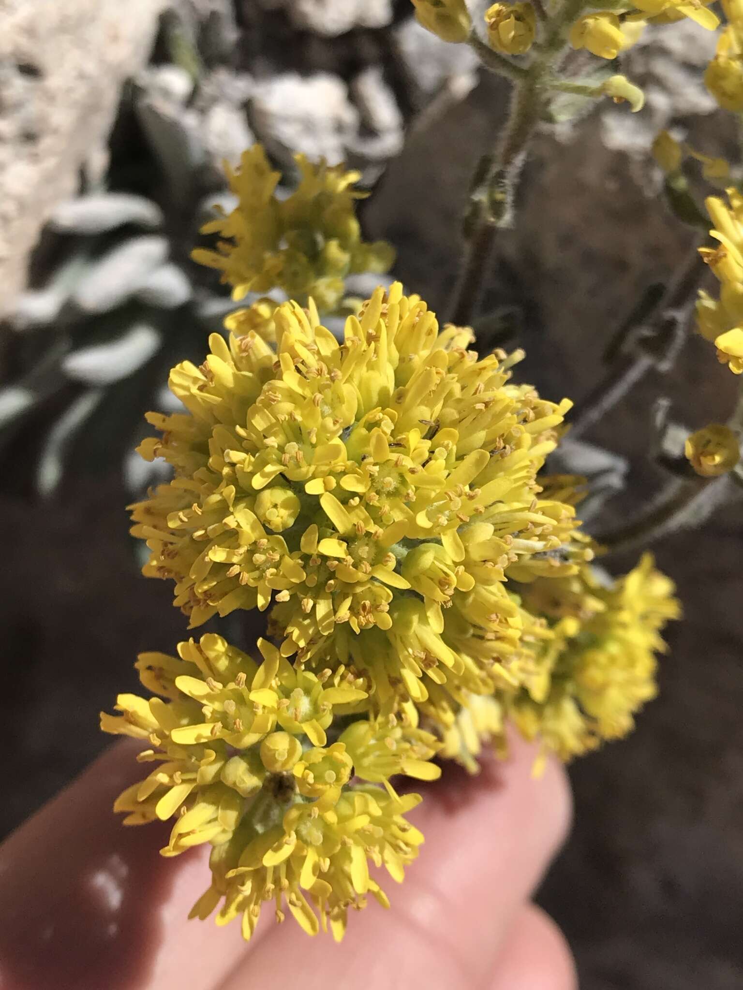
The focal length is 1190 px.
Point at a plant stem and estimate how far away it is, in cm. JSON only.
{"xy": [496, 200], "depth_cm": 11.8}
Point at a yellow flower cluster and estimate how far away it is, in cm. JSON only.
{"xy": [363, 498], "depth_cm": 10.4}
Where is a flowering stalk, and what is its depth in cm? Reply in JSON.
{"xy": [644, 347], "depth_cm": 13.2}
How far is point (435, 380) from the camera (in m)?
0.104
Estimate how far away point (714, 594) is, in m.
0.186
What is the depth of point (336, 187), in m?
0.127
